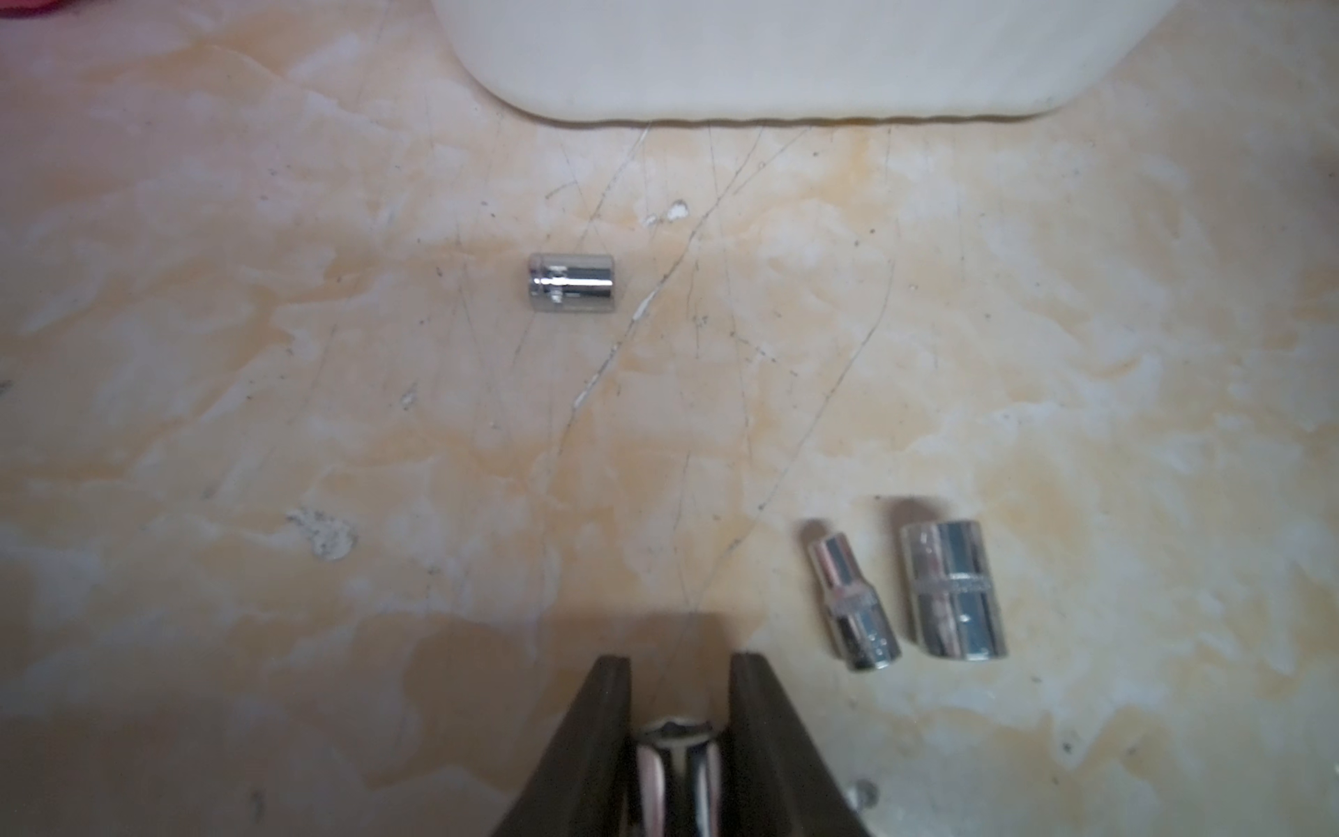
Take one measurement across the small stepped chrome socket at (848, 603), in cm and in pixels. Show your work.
Actual span ≈ 1.1 cm
Opposite edges: (825, 614), (875, 592)
Apparent span = √((875 - 825)² + (614 - 592)²) = 55 px
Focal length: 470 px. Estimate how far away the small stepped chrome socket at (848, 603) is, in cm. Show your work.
Distance = focal length × actual span / apparent span = 470 × 1.1 / 55 = 9.4 cm
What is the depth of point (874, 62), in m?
0.126
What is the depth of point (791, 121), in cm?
15.5
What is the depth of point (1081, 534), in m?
0.119
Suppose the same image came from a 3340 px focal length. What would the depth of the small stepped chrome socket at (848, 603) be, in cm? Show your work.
Distance = focal length × actual span / apparent span = 3340 × 1.1 / 55 = 66.8 cm
